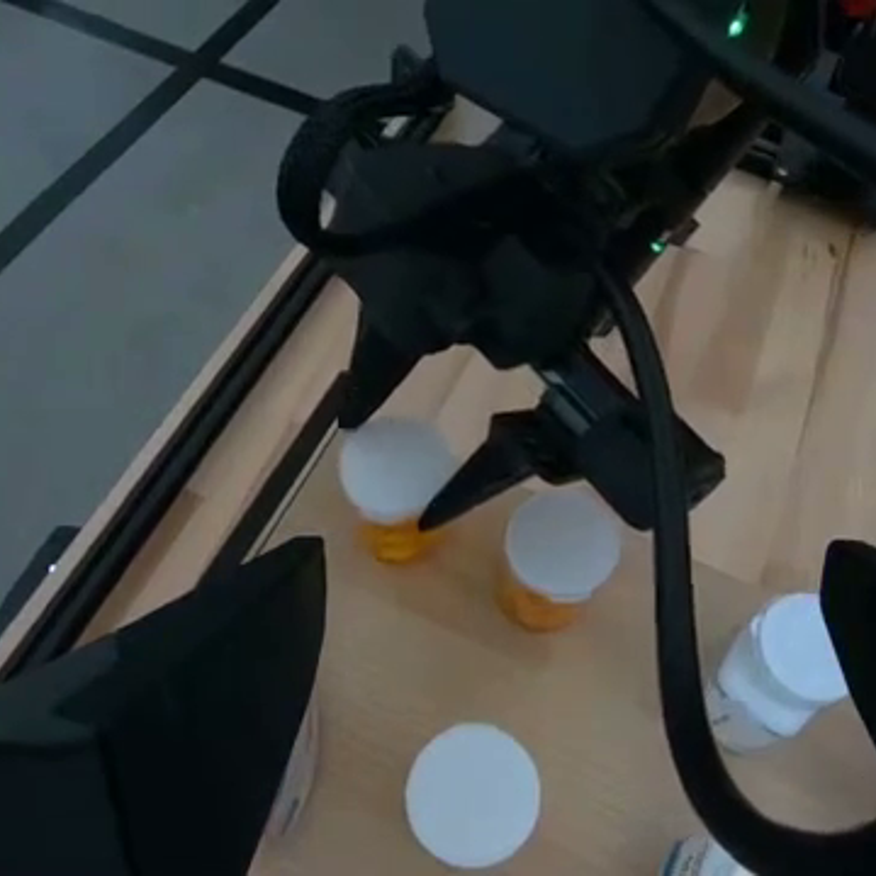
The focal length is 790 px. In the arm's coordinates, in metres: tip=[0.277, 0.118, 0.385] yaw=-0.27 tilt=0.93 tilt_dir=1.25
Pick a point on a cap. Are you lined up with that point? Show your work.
Cap: pixel (473, 787)
Going straight down, the gripper lands at: (509, 802)
Gap right in the image ≈ -0.012 m
Gap up in the image ≈ 0.004 m
Image right, in the arm's axes = (cos(yaw), sin(yaw)) = (cos(-0.27), sin(-0.27)) = (0.964, -0.267)
Image up, in the arm's axes = (-sin(yaw), cos(yaw)) = (0.267, 0.964)
Move = gap right * image right + gap up * image up = -0.012 * (0.964, -0.267) + 0.004 * (0.267, 0.964) = (-0.011, 0.007) m
Goal = tip + move = (0.277, 0.118) + (-0.011, 0.007) = (0.266, 0.125) m
Length of the move = sqrt((-0.011)^2 + 0.007^2) = 0.013 m
Lined up (within 0.02 m)? 0.013 < 0.02, so yes
